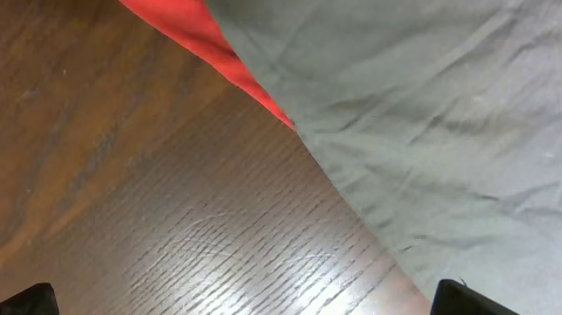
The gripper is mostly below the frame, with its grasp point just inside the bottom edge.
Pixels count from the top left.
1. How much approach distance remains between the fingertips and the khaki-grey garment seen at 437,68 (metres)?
0.127
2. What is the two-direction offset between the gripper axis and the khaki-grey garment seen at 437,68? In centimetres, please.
right by 9.9, up by 4.0
